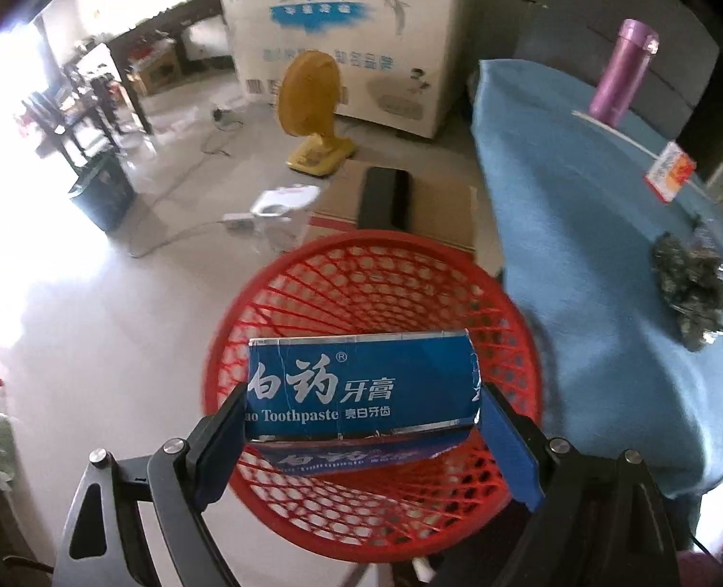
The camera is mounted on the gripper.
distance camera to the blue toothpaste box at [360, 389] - 10 cm.
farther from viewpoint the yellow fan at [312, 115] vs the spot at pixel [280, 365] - The yellow fan at [312, 115].
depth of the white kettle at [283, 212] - 67 cm.
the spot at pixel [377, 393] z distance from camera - 10 cm.
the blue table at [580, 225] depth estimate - 17 cm.
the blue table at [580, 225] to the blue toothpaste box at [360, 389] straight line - 20 cm.
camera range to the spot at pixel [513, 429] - 7 cm.
